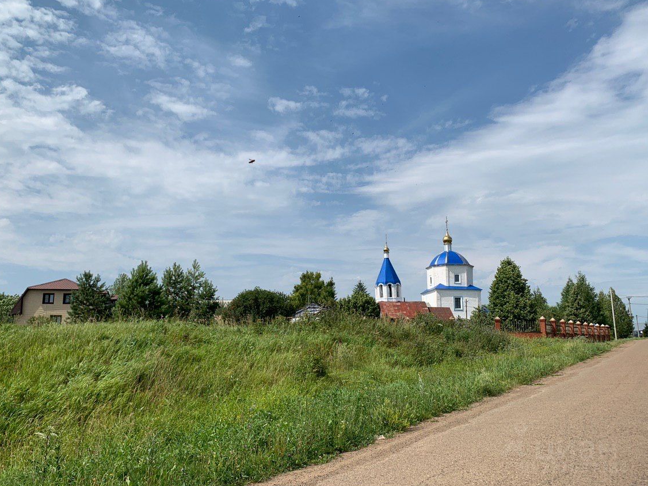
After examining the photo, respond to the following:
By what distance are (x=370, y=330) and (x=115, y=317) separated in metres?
8.61

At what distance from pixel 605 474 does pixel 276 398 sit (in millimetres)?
5693

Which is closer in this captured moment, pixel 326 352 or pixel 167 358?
pixel 167 358

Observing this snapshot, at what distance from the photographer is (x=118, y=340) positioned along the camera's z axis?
1130cm

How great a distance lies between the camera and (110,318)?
15817 millimetres

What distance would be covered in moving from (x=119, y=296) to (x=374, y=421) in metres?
32.0

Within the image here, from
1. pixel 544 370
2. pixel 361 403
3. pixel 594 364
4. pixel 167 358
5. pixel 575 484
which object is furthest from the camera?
pixel 594 364

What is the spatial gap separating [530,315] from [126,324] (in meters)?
57.2

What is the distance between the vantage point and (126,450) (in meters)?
5.57

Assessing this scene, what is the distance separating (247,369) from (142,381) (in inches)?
95.2

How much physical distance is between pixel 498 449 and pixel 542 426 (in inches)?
52.5

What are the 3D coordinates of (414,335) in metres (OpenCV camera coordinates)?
(3.32, 3.43, 18.30)

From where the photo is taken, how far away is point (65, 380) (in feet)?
30.0

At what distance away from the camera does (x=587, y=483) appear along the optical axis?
165 inches

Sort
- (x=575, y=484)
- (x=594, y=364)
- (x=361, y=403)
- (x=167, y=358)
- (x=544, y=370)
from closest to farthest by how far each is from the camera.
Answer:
(x=575, y=484)
(x=361, y=403)
(x=167, y=358)
(x=544, y=370)
(x=594, y=364)

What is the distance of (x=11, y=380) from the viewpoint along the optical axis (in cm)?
869

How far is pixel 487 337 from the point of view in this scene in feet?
68.2

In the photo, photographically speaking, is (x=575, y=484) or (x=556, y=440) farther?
(x=556, y=440)

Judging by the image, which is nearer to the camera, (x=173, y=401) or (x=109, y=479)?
(x=109, y=479)

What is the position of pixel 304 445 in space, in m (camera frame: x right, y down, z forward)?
(-0.23, 2.46, 5.99)

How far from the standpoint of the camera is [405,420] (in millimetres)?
7609

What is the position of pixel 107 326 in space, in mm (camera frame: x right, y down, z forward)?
(-5329, 2059, 12217)

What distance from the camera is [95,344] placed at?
10.8 m
